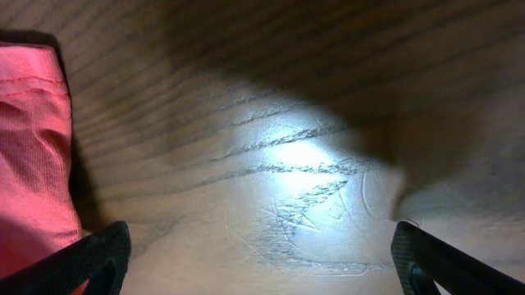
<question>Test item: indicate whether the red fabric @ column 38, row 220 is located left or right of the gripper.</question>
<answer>left</answer>
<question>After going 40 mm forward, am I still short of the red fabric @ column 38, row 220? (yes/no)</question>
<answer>no</answer>
